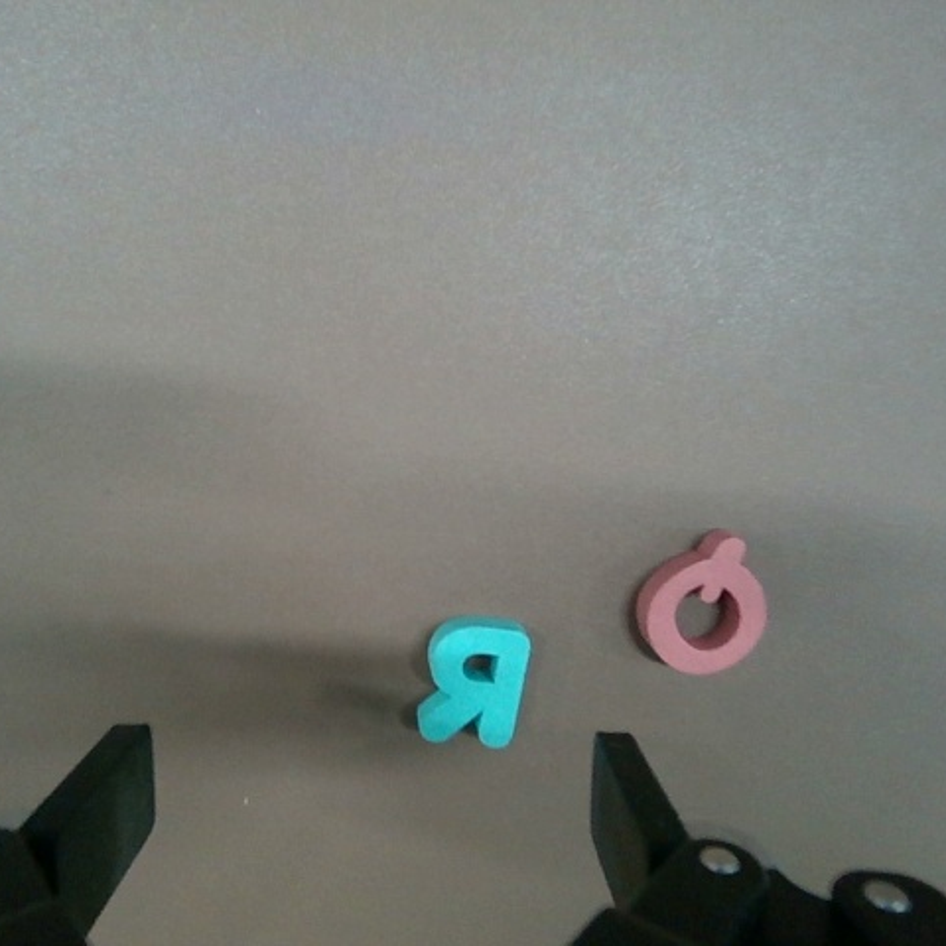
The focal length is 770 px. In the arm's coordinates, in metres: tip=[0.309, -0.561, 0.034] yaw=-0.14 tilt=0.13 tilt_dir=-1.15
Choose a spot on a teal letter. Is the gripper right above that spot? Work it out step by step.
Teal letter: at (475, 694)
Going straight down, the gripper lands at: (372, 681)
Offset right in the image: about 0.027 m
Offset up in the image: about -0.001 m
Image right, in the arm's axes = (cos(yaw), sin(yaw)) = (cos(-0.14), sin(-0.14)) = (0.990, -0.140)
Image up, in the arm's axes = (-sin(yaw), cos(yaw)) = (0.140, 0.990)
Move = offset right * image right + offset up * image up = 0.027 * (0.990, -0.140) + (-0.001) * (0.140, 0.990) = (0.027, -0.005) m
Target = tip + move = (0.309, -0.561) + (0.027, -0.005) = (0.336, -0.566) m
Length of the move = sqrt(0.027^2 + (-0.005)^2) = 0.027 m
Lined up (within 0.02 m)? 0.027 >= 0.02, so no
